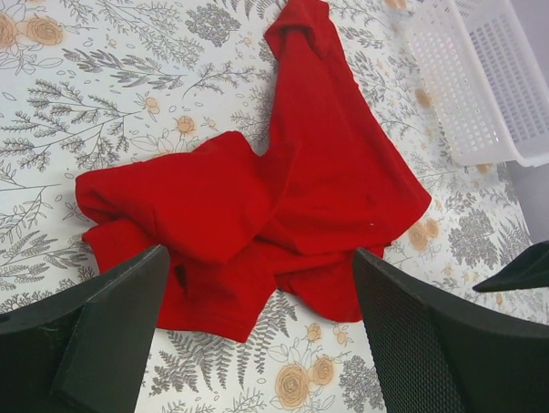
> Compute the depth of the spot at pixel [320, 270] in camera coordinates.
39 cm
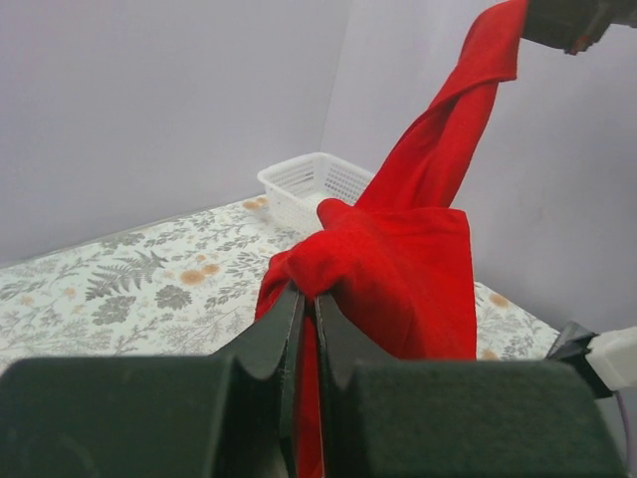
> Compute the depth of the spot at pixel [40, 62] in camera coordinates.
57 cm
